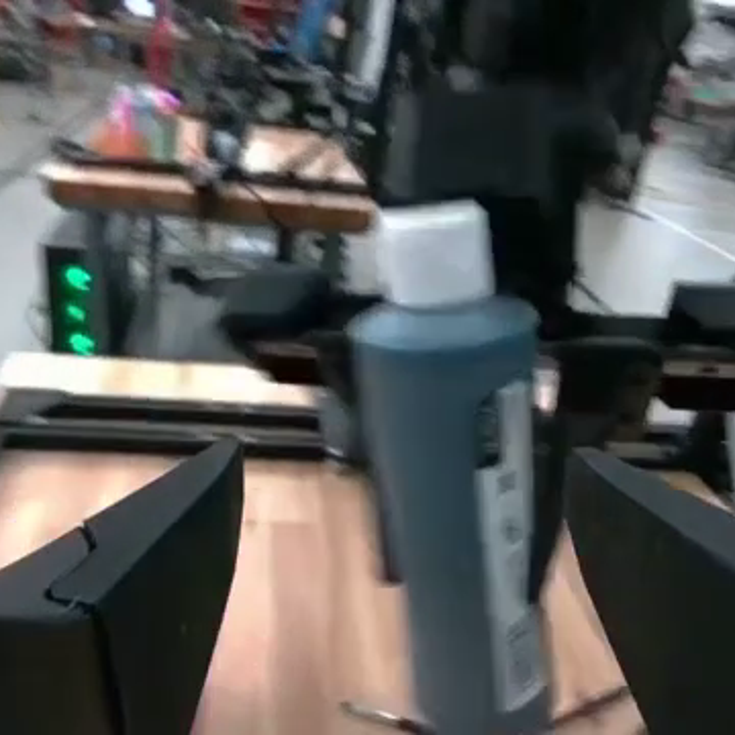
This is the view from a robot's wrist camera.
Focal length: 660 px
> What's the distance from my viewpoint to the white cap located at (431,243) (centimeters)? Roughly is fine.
17 cm
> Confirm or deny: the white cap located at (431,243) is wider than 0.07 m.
no
